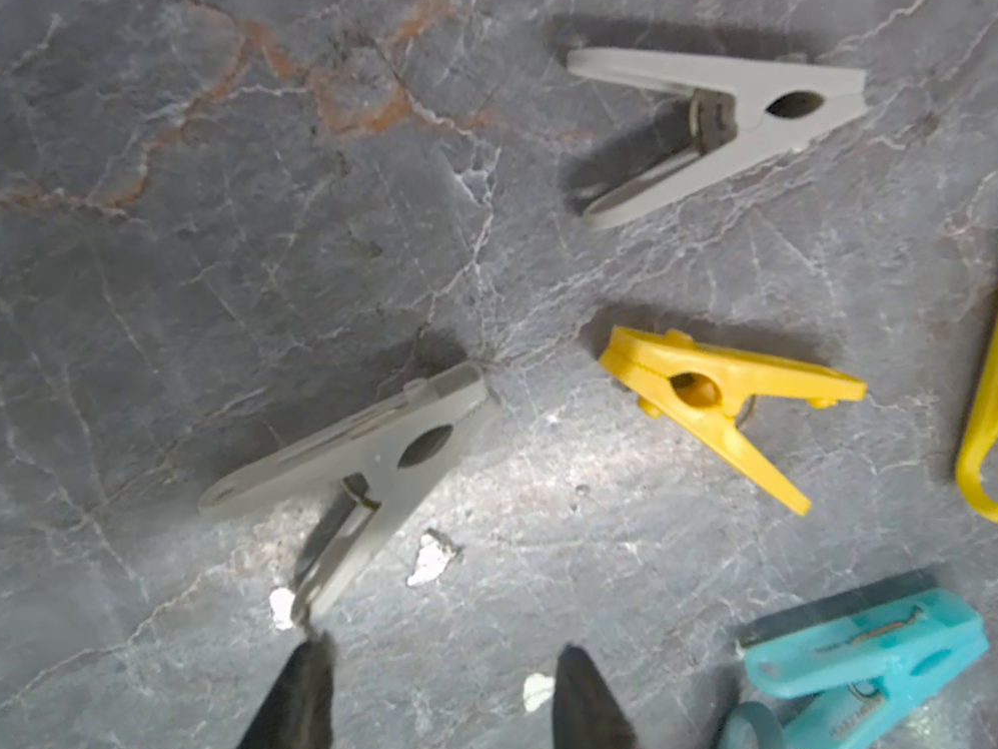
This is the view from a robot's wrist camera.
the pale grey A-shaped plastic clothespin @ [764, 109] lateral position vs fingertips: 6 cm right.
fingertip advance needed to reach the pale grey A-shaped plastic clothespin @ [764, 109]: 6 cm.
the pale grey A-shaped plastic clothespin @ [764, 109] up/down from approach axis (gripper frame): 6 cm up.
